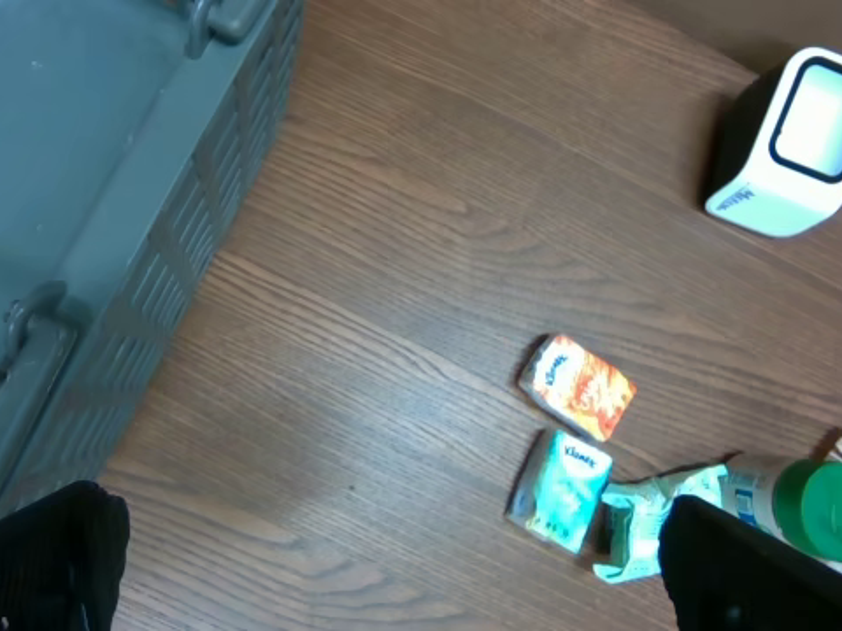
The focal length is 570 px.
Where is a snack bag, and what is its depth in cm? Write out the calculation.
Position in the image: (581, 388)
Edge pixels: (534, 358), (620, 415)
Apparent span = √((620 − 534)² + (415 − 358)²) = 103 px
Physical span ≈ 7.6 cm
Distance = focal length × physical span / apparent span = 570 × 7.6 / 103 = 42.1 cm
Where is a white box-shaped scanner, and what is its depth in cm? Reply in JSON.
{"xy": [802, 120], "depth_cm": 43.6}
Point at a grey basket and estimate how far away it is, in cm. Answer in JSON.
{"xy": [49, 125], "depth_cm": 39.4}
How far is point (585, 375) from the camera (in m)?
0.423
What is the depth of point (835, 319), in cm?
50.1
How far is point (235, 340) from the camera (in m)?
0.416
